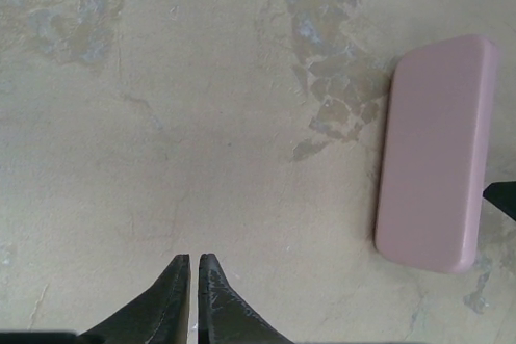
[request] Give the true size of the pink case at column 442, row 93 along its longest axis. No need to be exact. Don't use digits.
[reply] Sixteen centimetres.
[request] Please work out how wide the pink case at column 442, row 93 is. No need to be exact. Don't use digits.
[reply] Seven centimetres.
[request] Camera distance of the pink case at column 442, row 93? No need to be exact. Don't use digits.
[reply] Twenty-eight centimetres.
